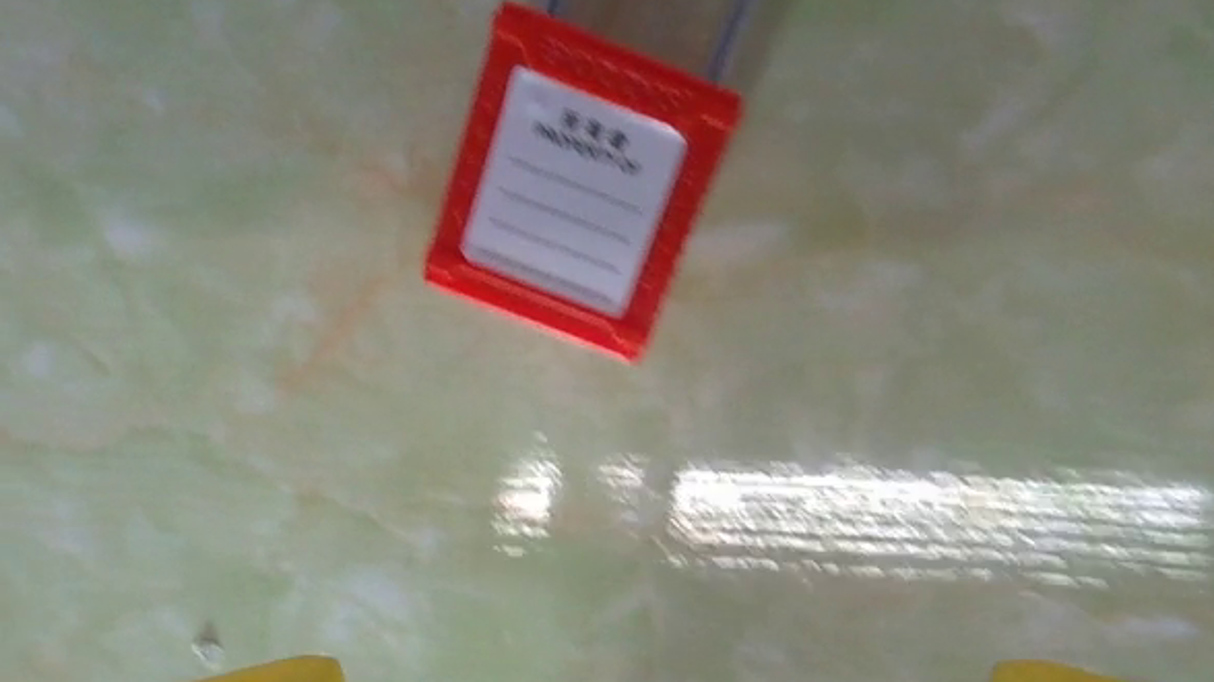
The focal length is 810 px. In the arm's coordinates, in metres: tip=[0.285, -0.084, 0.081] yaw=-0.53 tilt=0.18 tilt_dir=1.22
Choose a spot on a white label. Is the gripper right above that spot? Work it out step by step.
White label: at (583, 168)
Spot straight below the gripper: (678, 432)
Gap right in the picture ≈ -0.014 m
Gap up in the picture ≈ 0.051 m
Picture right, in the arm's axes = (cos(yaw), sin(yaw)) = (cos(-0.53), sin(-0.53)) = (0.863, -0.506)
Picture up, in the arm's axes = (-sin(yaw), cos(yaw)) = (0.506, 0.863)
Move = gap right × picture right + gap up × picture up = -0.014 × (0.863, -0.506) + 0.051 × (0.506, 0.863) = (0.014, 0.051) m
New position = tip + move = (0.285, -0.084) + (0.014, 0.051) = (0.299, -0.033) m
Length of the move = √(0.014² + 0.051²) = 0.053 m
Lined up (within 0.02 m)? 0.053 ≥ 0.02, so no
